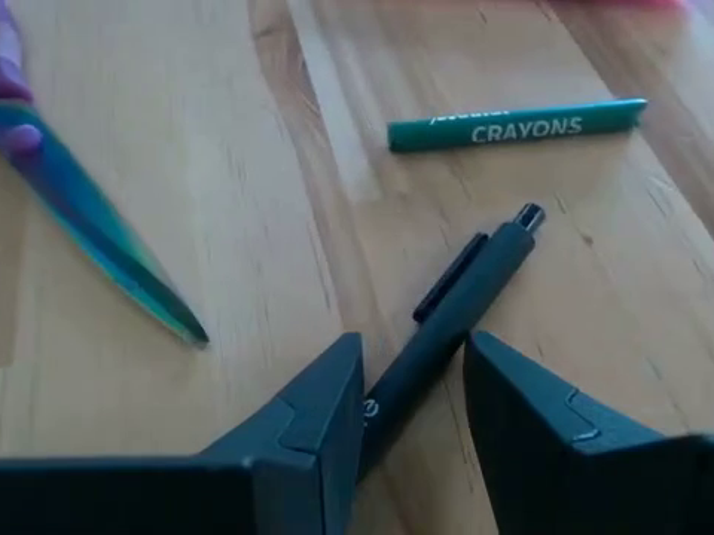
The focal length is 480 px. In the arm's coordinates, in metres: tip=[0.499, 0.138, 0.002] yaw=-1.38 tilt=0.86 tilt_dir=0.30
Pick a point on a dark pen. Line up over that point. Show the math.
Dark pen: at (452, 311)
Where the gripper would land: (410, 355)
Error right in the picture ≈ 0.011 m
Error up in the picture ≈ 0.010 m
Picture right, in the arm's axes = (cos(yaw), sin(yaw)) = (cos(-1.38), sin(-1.38)) = (0.190, -0.982)
Picture up, in the arm's axes = (-sin(yaw), cos(yaw)) = (0.982, 0.190)
Move = error right · picture right + error up · picture up = 0.011 · (0.190, -0.982) + 0.010 · (0.982, 0.190) = (0.012, -0.009) m
Target = tip + move = (0.499, 0.138) + (0.012, -0.009) = (0.511, 0.129) m
Distance to move = √(0.012² + (-0.009)²) = 0.015 m
Lined up already (within 0.02 m)? 0.015 < 0.02, so yes
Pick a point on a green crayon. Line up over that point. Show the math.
Green crayon: at (518, 125)
Where the gripper would land: (410, 355)
Error right in the picture ≈ 0.034 m
Error up in the picture ≈ 0.067 m
Picture right, in the arm's axes = (cos(yaw), sin(yaw)) = (cos(-1.38), sin(-1.38)) = (0.190, -0.982)
Picture up, in the arm's axes = (-sin(yaw), cos(yaw)) = (0.982, 0.190)
Move = error right · picture right + error up · picture up = 0.034 · (0.190, -0.982) + 0.067 · (0.982, 0.190) = (0.072, -0.021) m
Target = tip + move = (0.499, 0.138) + (0.072, -0.021) = (0.571, 0.117) m
Distance to move = √(0.072² + (-0.021)²) = 0.075 m
Lined up already (within 0.02 m)? 0.075 ≥ 0.02, so no
